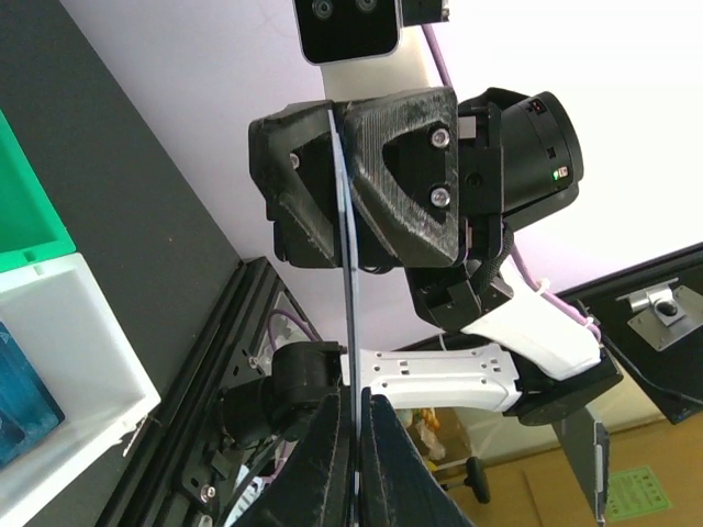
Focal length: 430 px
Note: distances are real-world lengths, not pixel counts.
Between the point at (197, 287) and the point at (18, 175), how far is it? 27.8 cm
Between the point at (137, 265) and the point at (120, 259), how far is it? 2.3 cm
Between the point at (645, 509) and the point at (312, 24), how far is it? 354.0 cm
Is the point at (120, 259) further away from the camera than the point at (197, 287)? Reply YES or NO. NO
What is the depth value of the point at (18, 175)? 27.5 cm
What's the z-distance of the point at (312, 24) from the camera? 17.4 cm
